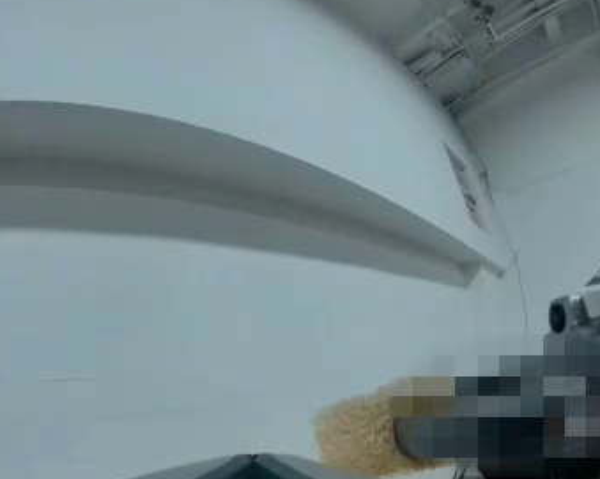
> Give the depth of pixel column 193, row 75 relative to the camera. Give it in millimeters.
516 mm
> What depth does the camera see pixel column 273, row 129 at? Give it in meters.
0.59 m
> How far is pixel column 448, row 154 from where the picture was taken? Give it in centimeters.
176 cm
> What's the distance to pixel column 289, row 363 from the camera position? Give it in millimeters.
578 mm
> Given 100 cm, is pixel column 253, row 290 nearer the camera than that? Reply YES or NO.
YES
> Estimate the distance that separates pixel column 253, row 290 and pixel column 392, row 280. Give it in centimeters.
61 cm
